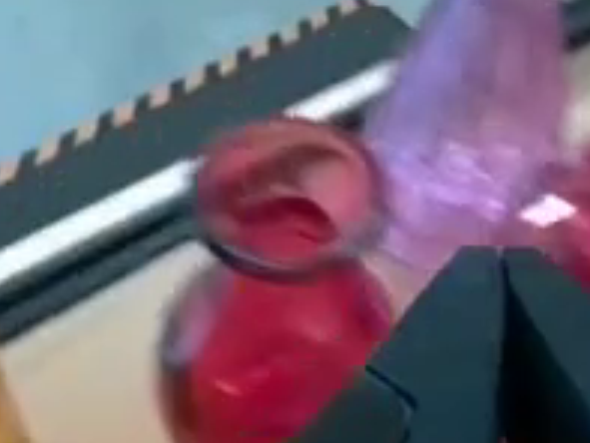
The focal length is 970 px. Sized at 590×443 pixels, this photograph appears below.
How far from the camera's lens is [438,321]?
0.084 m

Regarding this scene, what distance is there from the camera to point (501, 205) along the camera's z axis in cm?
28.2

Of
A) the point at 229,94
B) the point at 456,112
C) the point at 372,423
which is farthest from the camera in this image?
the point at 229,94

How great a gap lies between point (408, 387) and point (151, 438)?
0.222 metres

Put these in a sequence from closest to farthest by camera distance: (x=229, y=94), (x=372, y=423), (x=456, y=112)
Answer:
(x=372, y=423) → (x=456, y=112) → (x=229, y=94)

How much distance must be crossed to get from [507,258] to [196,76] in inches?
59.59

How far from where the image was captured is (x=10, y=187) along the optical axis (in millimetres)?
1446

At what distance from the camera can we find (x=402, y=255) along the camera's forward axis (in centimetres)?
31.4

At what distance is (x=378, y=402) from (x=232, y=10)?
5.505 feet

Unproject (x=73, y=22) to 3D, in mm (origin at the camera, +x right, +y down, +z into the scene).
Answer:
(-369, -338, 1670)

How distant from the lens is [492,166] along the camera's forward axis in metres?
0.275

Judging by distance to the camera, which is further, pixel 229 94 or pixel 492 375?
pixel 229 94

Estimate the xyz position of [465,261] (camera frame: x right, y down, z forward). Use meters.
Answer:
(0.018, 0.004, 0.099)

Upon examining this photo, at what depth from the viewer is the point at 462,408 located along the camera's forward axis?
69 mm

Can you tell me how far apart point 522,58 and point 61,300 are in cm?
17.6

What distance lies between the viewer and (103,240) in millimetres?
354

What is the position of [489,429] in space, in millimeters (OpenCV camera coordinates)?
(13, 14, 66)

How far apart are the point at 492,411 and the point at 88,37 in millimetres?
1653

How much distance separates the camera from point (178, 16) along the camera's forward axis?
168.9 centimetres

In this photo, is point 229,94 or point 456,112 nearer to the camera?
point 456,112

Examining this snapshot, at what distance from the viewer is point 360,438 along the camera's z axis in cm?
6.5

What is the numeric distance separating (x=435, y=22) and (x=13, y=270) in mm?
175
